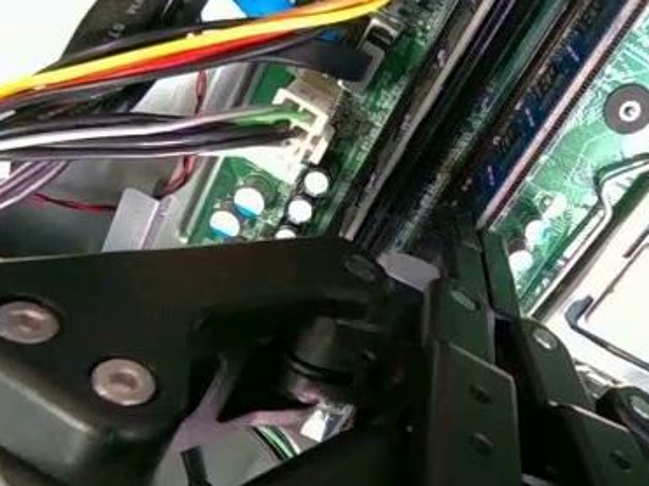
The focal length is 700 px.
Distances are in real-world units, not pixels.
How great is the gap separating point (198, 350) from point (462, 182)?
0.324 ft

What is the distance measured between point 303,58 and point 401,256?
43mm

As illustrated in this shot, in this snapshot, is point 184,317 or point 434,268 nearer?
point 184,317

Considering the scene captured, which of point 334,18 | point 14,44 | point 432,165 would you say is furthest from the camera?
point 14,44

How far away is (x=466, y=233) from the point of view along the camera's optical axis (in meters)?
0.158

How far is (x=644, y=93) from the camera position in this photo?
0.519 ft

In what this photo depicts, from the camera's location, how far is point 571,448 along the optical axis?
0.092 metres

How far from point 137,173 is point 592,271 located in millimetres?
129

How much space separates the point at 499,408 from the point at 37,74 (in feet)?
0.317

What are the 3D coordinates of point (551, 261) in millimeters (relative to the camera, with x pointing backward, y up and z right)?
(-181, -5, 61)

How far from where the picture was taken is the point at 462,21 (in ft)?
0.489

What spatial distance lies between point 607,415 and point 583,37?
0.080 metres

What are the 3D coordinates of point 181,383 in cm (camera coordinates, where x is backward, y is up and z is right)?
(-7.8, -1.6, -1.6)

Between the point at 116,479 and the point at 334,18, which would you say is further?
the point at 334,18

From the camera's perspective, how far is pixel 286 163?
6.20 inches

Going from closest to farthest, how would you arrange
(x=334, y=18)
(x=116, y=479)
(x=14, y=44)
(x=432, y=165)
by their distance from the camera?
1. (x=116, y=479)
2. (x=334, y=18)
3. (x=432, y=165)
4. (x=14, y=44)

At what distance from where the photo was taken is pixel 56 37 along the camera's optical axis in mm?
199

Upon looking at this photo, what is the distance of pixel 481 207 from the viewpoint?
0.554 ft

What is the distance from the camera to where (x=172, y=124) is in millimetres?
134

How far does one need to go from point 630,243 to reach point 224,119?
0.105 m

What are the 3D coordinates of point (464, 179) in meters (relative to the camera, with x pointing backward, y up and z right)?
(-0.172, 0.016, 0.035)

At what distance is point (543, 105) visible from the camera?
6.04 inches

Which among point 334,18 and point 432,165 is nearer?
point 334,18
